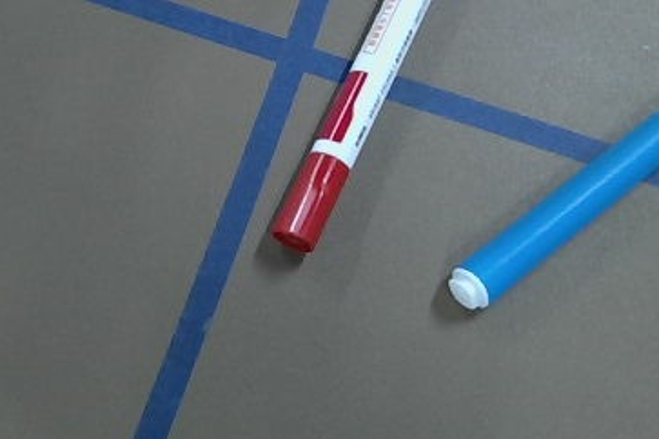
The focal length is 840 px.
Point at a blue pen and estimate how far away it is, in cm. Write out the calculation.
Pixel: (483, 278)
Edges: (591, 163), (620, 199)
Size in the image = sqrt((620 - 591)**2 + (199 - 163)**2) = 46 px
Physical size ~ 1.5 cm
Depth = focal length * physical size / size in the image = 840 * 1.5 / 46 = 27.4 cm
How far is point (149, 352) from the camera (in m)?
0.268
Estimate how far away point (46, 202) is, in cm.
28.2
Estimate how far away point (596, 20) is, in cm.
30.5
